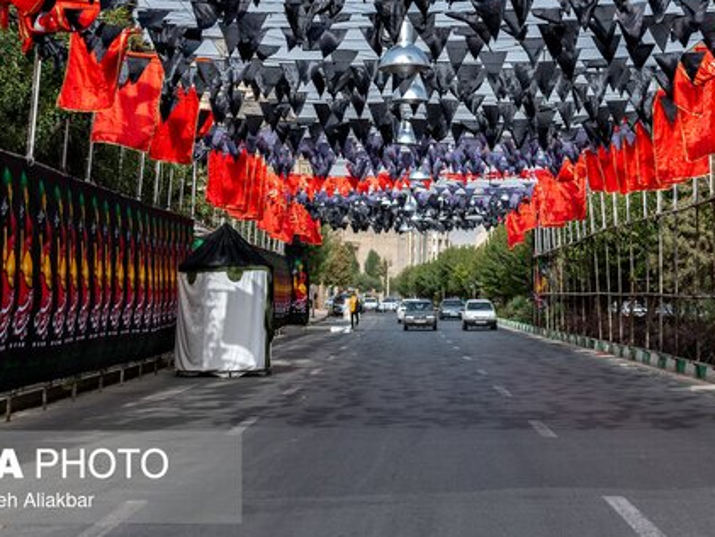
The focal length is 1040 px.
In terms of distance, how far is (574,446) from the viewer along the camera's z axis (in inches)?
481

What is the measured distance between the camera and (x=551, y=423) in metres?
14.6

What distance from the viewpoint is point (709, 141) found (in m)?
19.8

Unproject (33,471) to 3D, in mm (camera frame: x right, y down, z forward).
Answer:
(-3273, 2051, 10710)

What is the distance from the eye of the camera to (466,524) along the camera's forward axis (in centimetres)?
774

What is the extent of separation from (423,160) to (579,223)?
11.6m

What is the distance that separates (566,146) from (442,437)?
65.6ft

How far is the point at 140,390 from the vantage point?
21352mm

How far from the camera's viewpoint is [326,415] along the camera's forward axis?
51.9 feet

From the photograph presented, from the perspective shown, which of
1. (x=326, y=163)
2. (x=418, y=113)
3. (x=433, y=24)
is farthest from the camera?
(x=326, y=163)

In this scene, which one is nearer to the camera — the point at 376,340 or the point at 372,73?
the point at 372,73

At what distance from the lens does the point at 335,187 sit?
161 feet

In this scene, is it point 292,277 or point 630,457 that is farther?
point 292,277

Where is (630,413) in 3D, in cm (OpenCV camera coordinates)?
(428, 228, 1618)

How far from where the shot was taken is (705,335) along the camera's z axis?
2573 cm

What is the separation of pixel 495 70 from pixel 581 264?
27013 millimetres

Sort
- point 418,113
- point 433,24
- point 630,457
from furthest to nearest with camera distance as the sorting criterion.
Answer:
point 418,113 > point 433,24 > point 630,457

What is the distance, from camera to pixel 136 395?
20.1 meters

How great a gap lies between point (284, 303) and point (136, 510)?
4946cm

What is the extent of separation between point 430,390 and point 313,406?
13.1ft

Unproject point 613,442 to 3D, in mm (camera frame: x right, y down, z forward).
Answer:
(3118, 2118, 12564)

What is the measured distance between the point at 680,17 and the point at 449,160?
21605 mm

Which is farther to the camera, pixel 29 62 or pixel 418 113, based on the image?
pixel 418 113
